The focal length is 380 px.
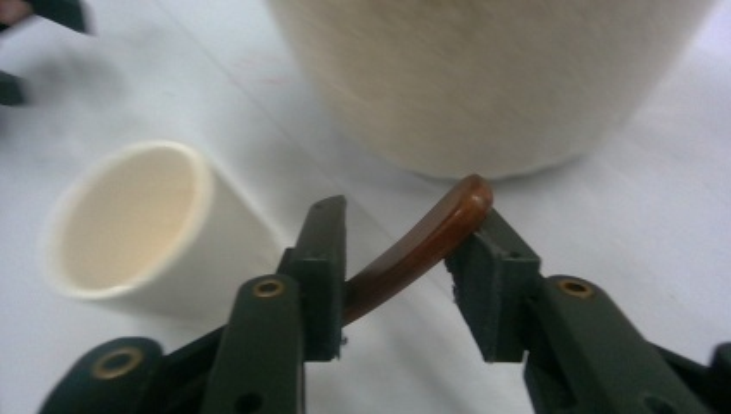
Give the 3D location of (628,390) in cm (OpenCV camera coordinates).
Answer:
(3.4, 2.4, 4.8)

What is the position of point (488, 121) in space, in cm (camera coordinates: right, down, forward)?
(4.1, -2.8, 12.4)

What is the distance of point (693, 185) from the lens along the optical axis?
15.8cm

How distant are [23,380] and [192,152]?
0.517 feet

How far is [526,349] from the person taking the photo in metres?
0.074

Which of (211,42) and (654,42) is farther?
(211,42)

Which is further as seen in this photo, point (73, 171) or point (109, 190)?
point (73, 171)

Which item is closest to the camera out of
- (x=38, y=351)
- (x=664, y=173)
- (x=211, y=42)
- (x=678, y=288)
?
(x=678, y=288)

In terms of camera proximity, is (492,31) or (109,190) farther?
(109,190)

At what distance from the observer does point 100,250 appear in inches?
5.75

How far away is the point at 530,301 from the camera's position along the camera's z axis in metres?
0.072

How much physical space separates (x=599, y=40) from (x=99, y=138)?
30.5 centimetres

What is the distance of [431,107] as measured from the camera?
12.3cm

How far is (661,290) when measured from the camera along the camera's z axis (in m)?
0.143

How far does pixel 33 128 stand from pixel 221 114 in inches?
6.55

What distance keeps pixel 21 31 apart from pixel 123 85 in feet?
0.594

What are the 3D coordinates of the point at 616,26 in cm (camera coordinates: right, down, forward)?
(6.5, -4.7, 9.6)

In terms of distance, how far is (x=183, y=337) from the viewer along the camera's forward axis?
0.178 meters

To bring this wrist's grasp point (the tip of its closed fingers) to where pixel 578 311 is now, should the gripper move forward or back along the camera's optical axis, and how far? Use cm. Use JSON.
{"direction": "back", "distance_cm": 4.9}

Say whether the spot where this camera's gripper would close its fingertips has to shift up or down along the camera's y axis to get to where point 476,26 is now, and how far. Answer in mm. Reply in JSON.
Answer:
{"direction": "up", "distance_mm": 51}

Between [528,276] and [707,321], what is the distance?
114 millimetres

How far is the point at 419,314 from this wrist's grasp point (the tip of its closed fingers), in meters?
0.063

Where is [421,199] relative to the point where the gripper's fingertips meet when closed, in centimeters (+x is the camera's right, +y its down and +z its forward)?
(1.9, -1.0, 7.3)

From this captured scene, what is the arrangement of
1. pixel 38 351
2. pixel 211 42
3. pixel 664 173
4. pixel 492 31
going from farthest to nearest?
pixel 211 42
pixel 38 351
pixel 664 173
pixel 492 31

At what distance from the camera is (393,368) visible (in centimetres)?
15.1

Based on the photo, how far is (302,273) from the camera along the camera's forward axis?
2.92 inches

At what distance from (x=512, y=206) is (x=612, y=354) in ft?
0.409
